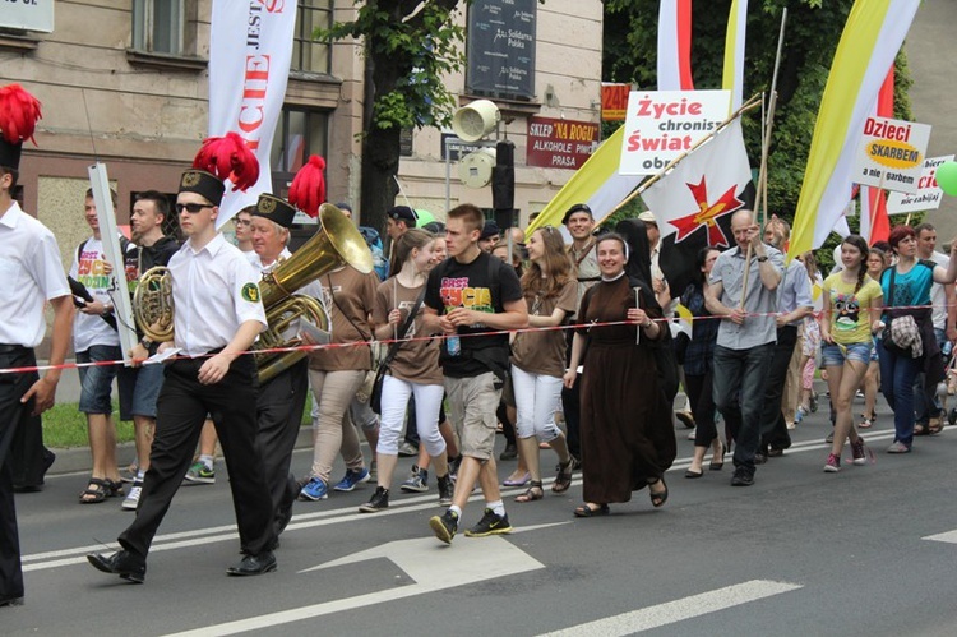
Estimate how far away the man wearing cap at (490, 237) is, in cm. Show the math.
Edges: (495, 221), (484, 251)
Real span ≈ 26.1 cm
Span in pixels = √((495 - 484)² + (251 - 221)²) = 32 px
Focal length ≈ 1500 px
Distance = focal length × real span / span in pixels = 1500 × 26.1 / 32 = 1223.4 cm
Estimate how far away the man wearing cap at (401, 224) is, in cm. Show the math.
Edges: (395, 205), (395, 239)
Real span ≈ 27.9 cm
Span in pixels = 239 - 205 = 34 px
Distance = focal length × real span / span in pixels = 1500 × 27.9 / 34 = 1230.9 cm
